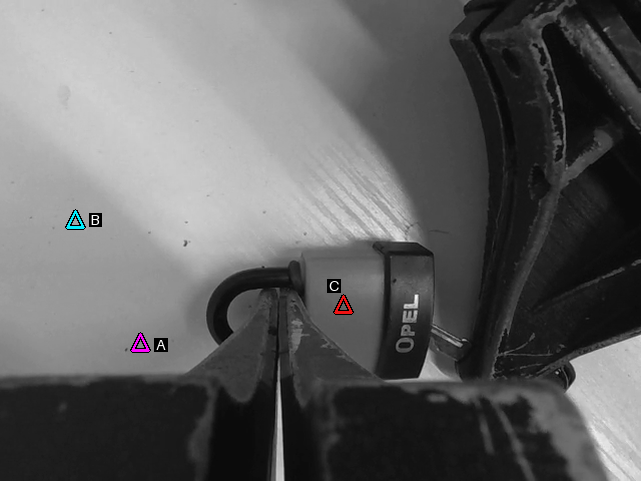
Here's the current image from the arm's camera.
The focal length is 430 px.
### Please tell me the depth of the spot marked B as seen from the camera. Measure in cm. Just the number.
13.9

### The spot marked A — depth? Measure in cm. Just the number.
14.6

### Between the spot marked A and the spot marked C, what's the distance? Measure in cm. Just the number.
7.2

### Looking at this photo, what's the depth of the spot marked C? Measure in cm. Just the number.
13.8

